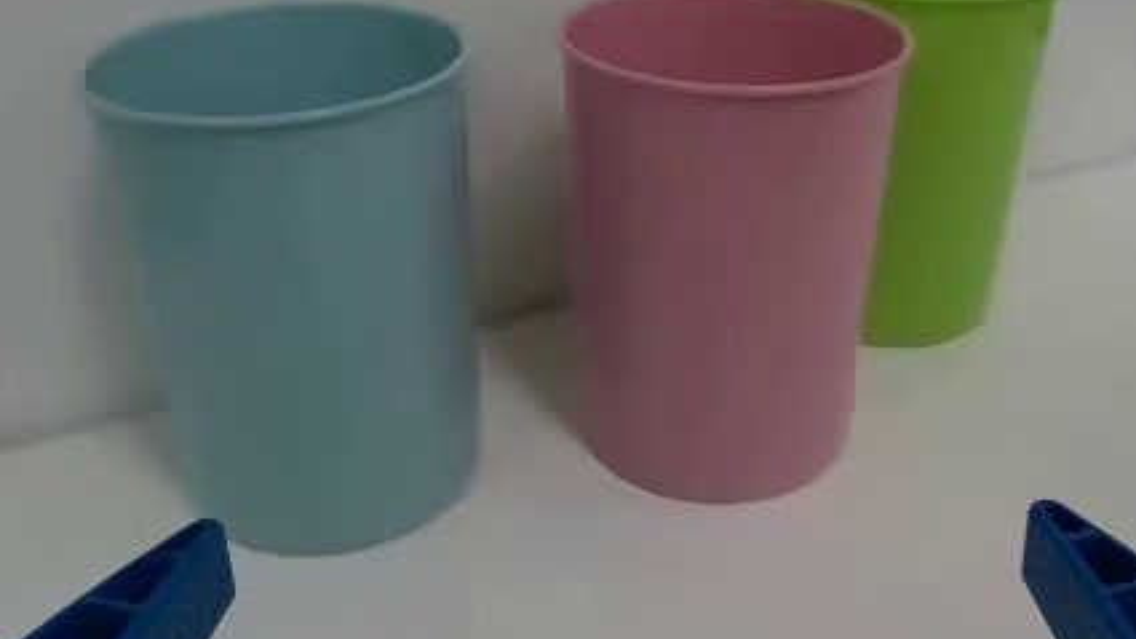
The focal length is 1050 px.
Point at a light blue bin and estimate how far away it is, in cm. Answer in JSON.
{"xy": [300, 282], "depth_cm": 42.7}
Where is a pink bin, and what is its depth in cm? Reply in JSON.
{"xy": [731, 241], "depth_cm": 45.5}
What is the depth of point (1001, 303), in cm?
69.3
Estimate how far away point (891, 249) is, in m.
0.615
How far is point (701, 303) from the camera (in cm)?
47.2
